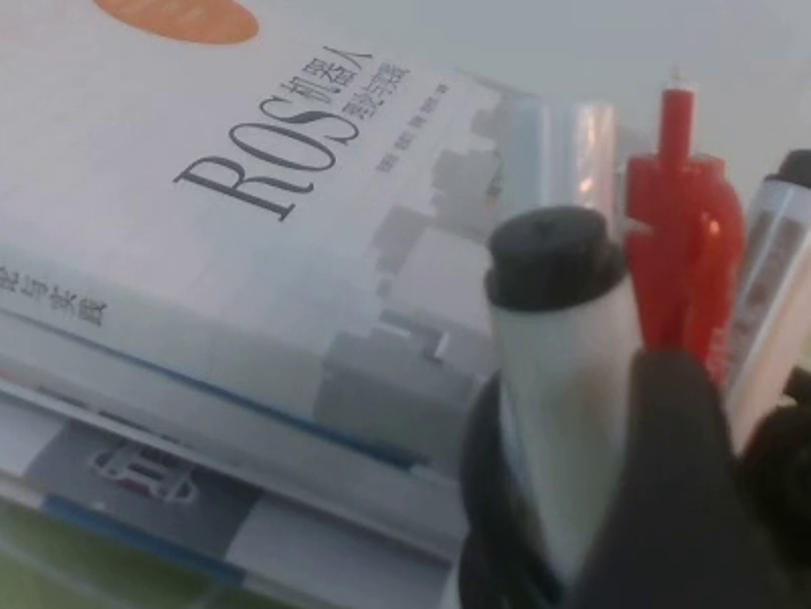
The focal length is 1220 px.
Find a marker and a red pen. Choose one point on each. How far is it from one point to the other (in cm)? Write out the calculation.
Marker: pixel (805, 229), depth ≈ 18.6 cm
Red pen: pixel (684, 249), depth ≈ 15.3 cm
Difference in the image plane ≈ 2.4 cm
Depth difference = 18.6 − 15.3 = 3.3 cm
Distance = √(difference in the image plane² + depth difference²) = √(2.4² + 3.3²) = 4.1 cm
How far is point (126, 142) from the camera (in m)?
0.29
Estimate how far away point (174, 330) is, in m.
0.24
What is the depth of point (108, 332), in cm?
24.6
